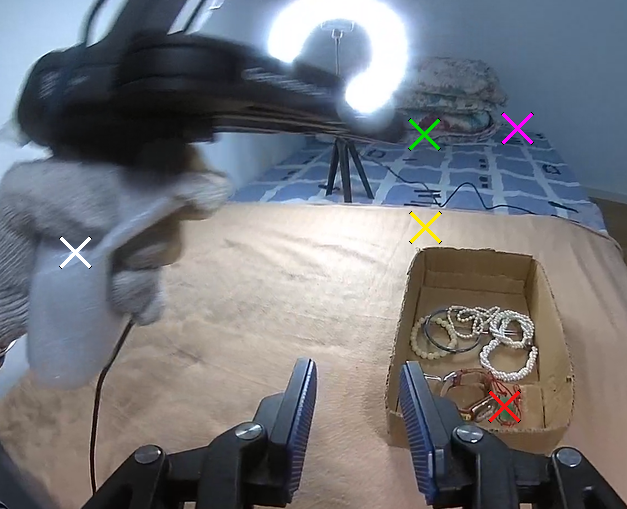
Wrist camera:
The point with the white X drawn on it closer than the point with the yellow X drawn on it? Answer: Yes
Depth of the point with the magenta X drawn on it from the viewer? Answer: 135 cm, roughly.
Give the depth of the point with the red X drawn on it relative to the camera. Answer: I'd say 27 cm.
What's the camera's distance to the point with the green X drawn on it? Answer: 115 cm.
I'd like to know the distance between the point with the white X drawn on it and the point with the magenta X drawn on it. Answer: Around 174 cm.
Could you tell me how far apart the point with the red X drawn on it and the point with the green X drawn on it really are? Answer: My estimate is 109 cm.
